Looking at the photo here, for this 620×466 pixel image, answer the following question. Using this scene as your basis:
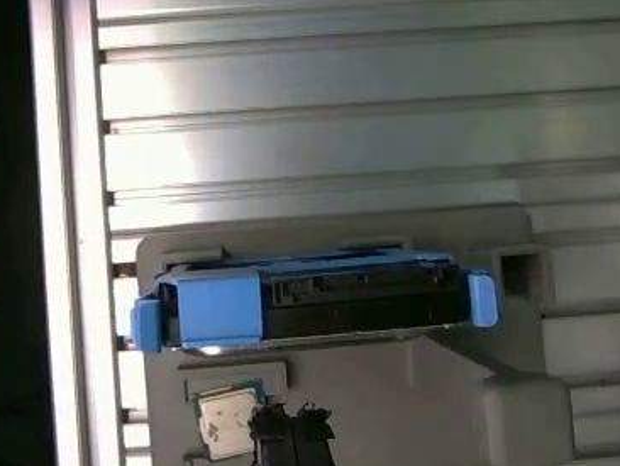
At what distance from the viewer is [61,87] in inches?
14.01

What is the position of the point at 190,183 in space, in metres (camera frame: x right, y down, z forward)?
(-0.066, -0.027, 0.363)

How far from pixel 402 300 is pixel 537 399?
0.06 metres

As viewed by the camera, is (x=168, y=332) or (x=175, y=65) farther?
(x=175, y=65)

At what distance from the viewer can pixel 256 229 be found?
362 millimetres

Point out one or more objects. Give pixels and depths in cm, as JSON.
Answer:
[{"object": "small square chip", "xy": [222, 421], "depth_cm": 34.6}, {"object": "disk", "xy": [315, 300], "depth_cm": 21.6}, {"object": "tray", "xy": [434, 409], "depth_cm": 37.4}]

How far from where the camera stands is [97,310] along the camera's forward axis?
1.172 ft

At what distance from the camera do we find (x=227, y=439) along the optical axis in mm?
347

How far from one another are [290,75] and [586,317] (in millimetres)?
212

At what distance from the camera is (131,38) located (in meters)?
0.36

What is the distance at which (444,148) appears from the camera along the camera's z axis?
0.38 m

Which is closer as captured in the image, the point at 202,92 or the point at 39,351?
the point at 202,92

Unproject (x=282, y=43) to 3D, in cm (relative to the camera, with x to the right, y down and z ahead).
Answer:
(-1.6, -10.5, 36.7)

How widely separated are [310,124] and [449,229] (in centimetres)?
9.5

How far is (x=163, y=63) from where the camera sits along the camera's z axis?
1.180 ft

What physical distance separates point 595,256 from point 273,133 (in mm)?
192

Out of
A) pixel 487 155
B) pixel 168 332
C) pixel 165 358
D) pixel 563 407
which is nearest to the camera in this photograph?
pixel 168 332

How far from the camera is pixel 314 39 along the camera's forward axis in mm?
369
